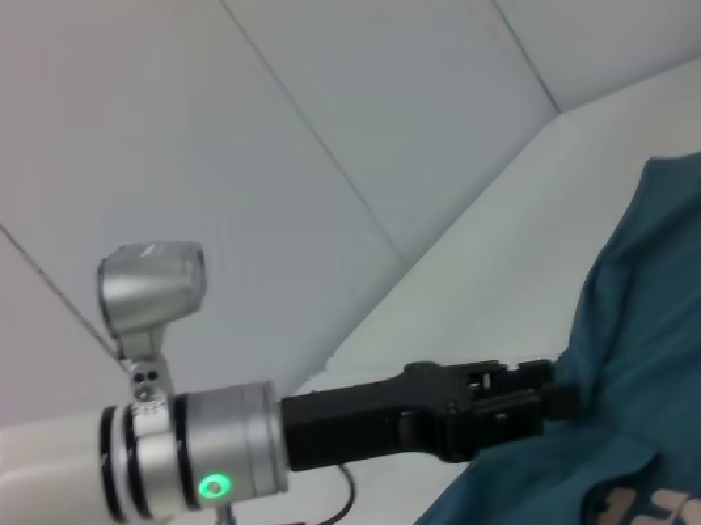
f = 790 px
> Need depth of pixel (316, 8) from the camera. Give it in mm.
about 1076mm
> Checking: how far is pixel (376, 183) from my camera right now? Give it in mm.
about 1106mm
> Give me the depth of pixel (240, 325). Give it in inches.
about 39in
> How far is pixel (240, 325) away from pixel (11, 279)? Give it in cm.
about 27cm
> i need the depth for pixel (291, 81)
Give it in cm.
about 105cm
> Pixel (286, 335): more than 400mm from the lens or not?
yes
